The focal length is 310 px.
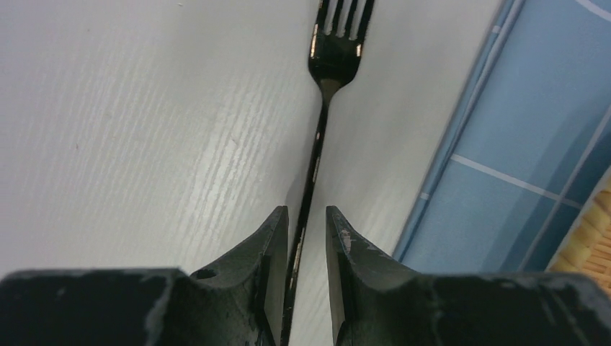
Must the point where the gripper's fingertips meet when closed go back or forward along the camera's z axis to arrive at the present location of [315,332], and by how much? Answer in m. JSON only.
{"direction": "forward", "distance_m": 0.022}

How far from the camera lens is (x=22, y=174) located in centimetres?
15.2

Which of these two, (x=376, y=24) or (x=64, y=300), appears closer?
(x=64, y=300)

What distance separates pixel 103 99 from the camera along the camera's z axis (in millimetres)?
145

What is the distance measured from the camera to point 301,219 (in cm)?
15.7

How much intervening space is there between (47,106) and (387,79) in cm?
16.0

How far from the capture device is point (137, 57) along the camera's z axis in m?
0.141

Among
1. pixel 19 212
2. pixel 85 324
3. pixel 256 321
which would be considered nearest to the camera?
pixel 85 324

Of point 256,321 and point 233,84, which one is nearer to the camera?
point 256,321

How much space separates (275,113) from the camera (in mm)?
147

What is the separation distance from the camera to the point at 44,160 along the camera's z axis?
0.150 m

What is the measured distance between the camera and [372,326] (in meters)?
0.053

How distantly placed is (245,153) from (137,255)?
0.079 m

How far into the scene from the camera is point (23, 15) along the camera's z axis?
0.137 metres

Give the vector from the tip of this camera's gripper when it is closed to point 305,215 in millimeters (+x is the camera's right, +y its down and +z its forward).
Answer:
(-1, 2, 8)

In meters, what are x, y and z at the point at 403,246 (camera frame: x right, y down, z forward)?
(0.048, 0.038, 0.160)

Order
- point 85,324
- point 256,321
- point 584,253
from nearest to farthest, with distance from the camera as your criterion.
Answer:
1. point 85,324
2. point 256,321
3. point 584,253

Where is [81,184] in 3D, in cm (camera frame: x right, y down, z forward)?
(-11.4, 0.5, 15.3)

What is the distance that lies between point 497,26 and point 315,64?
8.3 centimetres

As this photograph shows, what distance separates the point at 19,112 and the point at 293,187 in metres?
0.134

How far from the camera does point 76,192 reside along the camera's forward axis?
154 mm

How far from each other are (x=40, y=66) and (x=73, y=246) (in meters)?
0.088

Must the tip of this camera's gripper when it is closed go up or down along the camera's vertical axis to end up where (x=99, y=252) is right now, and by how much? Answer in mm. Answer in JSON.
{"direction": "down", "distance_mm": 22}

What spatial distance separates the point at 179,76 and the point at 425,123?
4.63 inches

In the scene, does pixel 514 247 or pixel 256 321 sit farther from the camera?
pixel 514 247

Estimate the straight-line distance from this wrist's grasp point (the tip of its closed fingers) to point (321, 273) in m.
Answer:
0.038

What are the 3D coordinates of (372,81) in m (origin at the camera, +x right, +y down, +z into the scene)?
(0.029, -0.043, 0.144)
